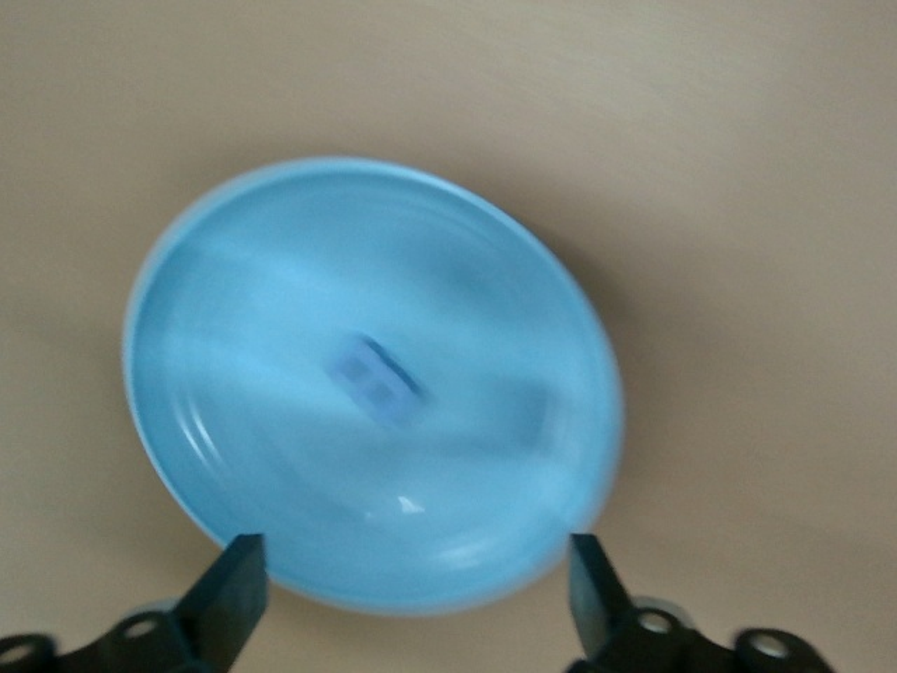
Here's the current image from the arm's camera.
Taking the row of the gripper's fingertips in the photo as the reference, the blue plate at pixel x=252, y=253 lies above it.
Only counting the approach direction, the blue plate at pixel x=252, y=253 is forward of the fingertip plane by 5.6 cm.
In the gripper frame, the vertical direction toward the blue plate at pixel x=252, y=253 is up.
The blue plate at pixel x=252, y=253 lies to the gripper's left.
